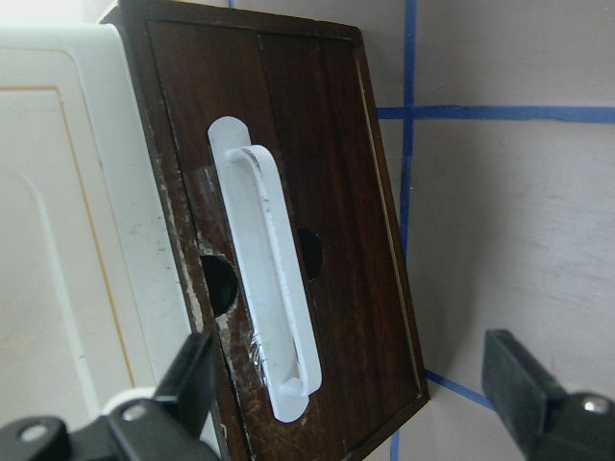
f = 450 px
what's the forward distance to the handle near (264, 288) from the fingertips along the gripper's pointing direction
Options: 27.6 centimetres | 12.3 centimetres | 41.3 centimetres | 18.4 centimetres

12.3 centimetres

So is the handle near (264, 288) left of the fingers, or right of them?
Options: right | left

left

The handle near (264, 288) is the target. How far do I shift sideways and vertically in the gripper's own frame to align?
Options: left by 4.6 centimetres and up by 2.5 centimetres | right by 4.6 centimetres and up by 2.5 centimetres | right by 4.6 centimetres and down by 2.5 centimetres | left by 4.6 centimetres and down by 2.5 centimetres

left by 4.6 centimetres and down by 2.5 centimetres

